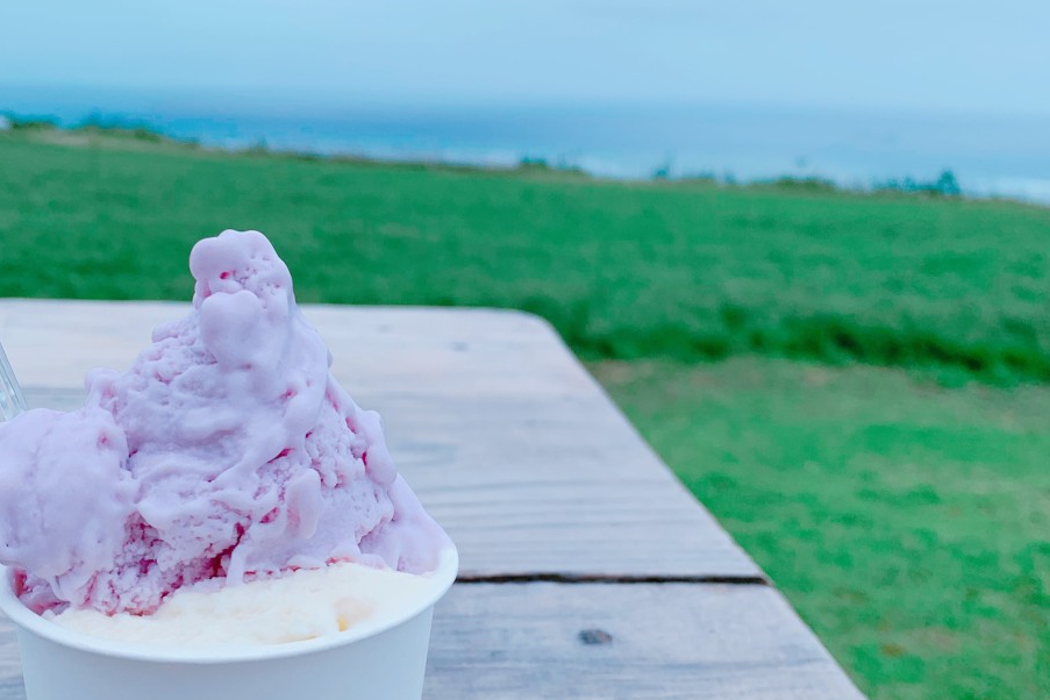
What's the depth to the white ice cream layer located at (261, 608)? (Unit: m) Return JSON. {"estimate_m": 0.339}
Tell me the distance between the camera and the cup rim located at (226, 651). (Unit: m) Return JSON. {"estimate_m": 0.317}
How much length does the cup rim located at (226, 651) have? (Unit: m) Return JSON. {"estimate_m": 0.078}
